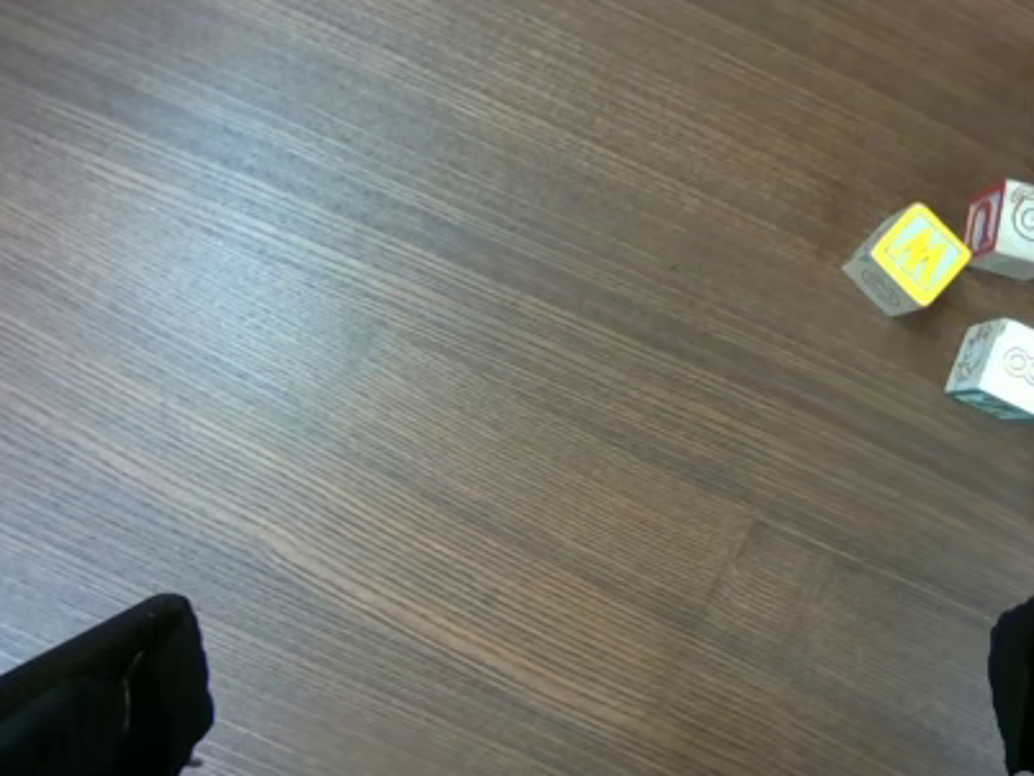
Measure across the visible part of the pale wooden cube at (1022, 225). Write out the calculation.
Physical size ~ 3.5 cm
Opposite edges: (1009, 276), (1032, 187)
Size in the image = sqrt((1032 - 1009)**2 + (276 - 187)**2) = 92 px
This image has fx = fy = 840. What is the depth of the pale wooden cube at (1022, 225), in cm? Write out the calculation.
Distance = focal length * physical size / size in the image = 840 * 3.5 / 92 = 32.0 cm
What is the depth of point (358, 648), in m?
0.310
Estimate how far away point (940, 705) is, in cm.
32.6
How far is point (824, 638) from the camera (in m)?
0.325
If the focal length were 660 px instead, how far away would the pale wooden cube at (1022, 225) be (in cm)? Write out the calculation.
Distance = focal length * physical size / size in the image = 660 * 3.5 / 92 = 25.1 cm
